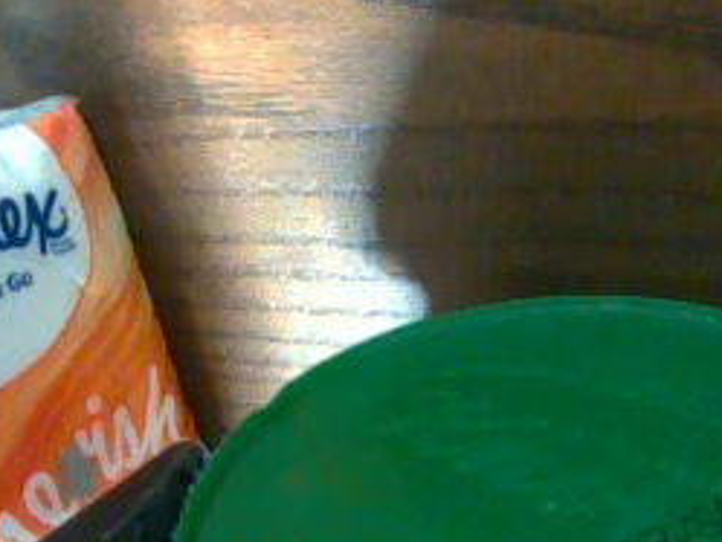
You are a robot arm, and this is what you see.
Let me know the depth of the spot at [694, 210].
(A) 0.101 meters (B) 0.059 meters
A
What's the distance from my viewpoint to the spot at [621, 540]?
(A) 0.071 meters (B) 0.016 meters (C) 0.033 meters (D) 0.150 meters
A
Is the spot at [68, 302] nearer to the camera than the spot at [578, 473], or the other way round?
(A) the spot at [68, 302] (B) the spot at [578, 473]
B
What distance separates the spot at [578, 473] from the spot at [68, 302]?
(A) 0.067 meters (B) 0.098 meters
A
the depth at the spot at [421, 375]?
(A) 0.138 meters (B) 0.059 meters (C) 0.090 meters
C
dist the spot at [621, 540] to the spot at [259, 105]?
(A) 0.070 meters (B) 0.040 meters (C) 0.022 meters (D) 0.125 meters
A
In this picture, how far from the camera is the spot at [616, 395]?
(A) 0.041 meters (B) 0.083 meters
B
